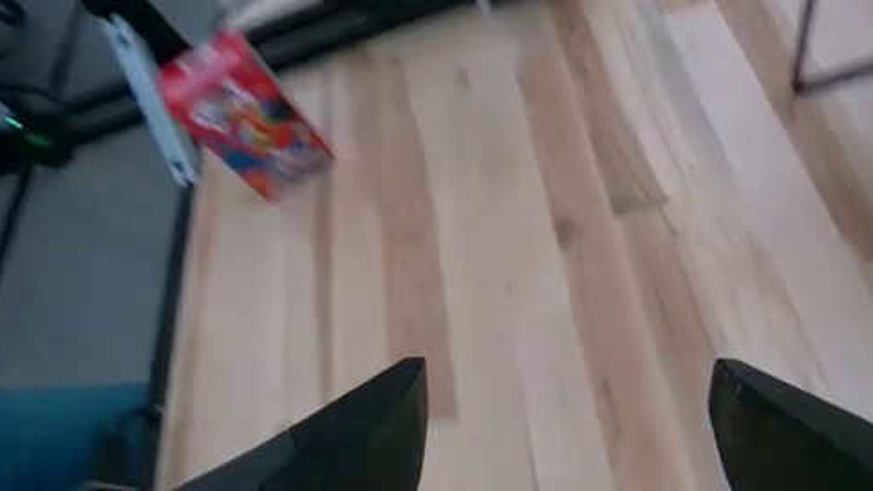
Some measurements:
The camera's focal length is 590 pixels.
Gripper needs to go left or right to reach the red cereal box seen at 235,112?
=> left
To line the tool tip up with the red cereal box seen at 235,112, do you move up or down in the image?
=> up
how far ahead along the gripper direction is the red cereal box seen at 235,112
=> about 14.3 inches
